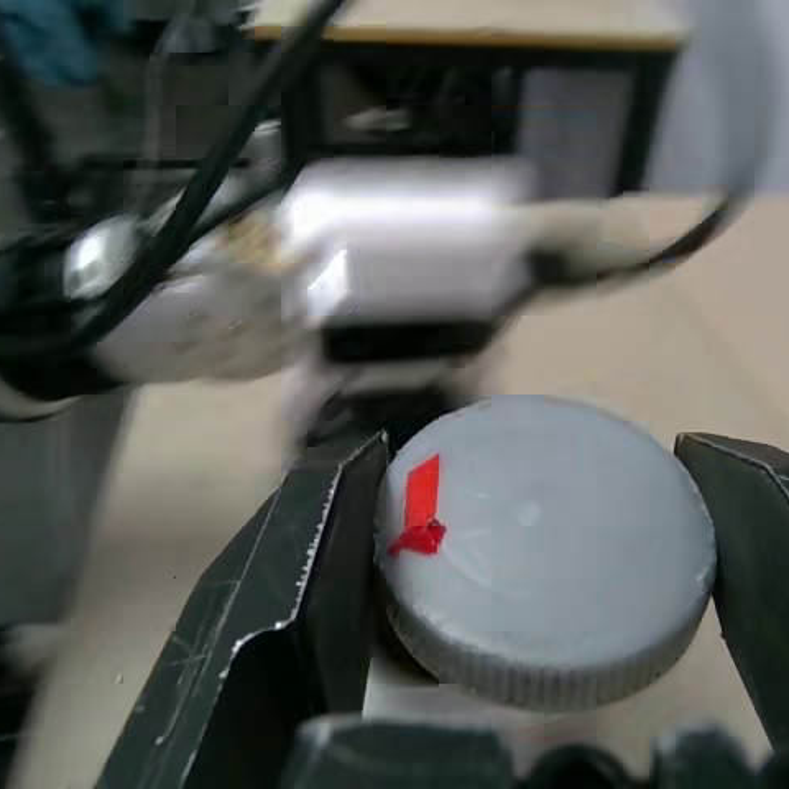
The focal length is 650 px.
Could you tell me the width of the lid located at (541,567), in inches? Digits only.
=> 1.7
